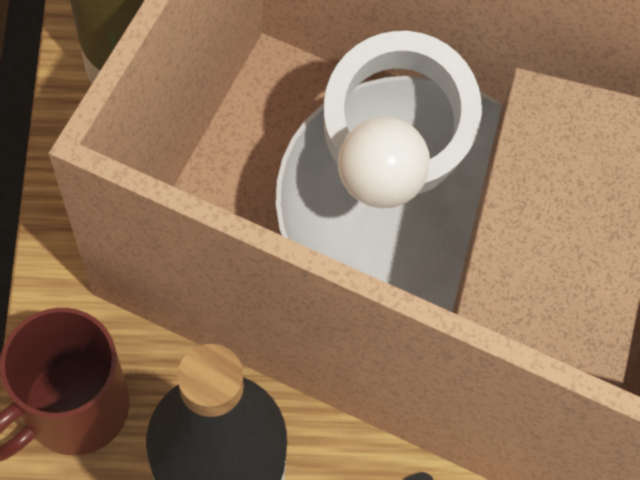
Measured from the camera, the ball located at (x=383, y=162) is 80 cm away.
The camera is separated from the box located at (x=559, y=225) by 79 cm.
Out of the point at (x=242, y=147) and the bottle located at (x=216, y=424), closest to the camera is the bottle located at (x=216, y=424).
